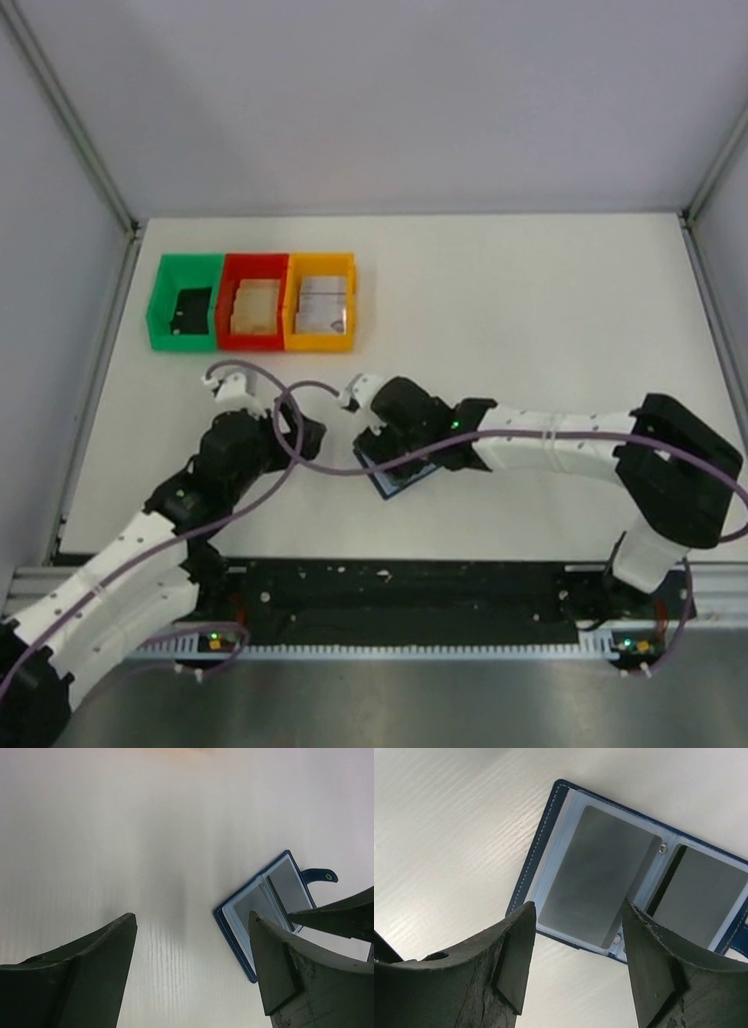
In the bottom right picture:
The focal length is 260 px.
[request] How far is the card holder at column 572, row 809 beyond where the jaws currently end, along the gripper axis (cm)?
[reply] roughly 5.5 cm
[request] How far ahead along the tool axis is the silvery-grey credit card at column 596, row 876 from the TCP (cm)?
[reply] roughly 2.7 cm
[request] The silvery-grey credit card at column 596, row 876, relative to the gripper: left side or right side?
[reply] right
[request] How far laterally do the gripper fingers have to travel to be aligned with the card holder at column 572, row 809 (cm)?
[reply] 0.4 cm to the left
